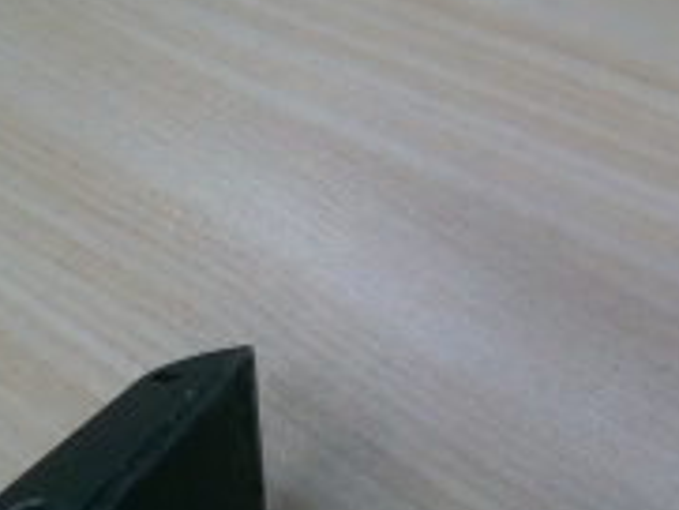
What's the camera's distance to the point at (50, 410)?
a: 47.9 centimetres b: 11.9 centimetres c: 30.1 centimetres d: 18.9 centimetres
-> b
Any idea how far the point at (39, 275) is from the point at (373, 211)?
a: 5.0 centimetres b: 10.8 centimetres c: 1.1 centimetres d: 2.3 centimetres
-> a
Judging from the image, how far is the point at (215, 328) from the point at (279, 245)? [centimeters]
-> 1.6 centimetres
